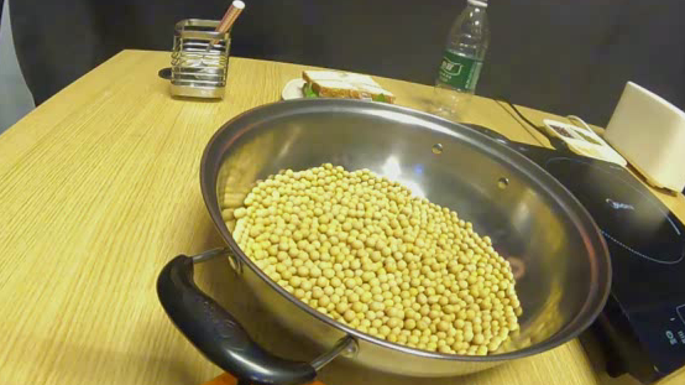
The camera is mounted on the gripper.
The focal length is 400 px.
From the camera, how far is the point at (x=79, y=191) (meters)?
Close to 0.264 m.
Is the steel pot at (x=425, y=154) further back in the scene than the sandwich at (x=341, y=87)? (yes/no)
No.
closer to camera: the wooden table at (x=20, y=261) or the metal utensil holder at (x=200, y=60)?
Closer: the wooden table
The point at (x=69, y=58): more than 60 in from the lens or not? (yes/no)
No.
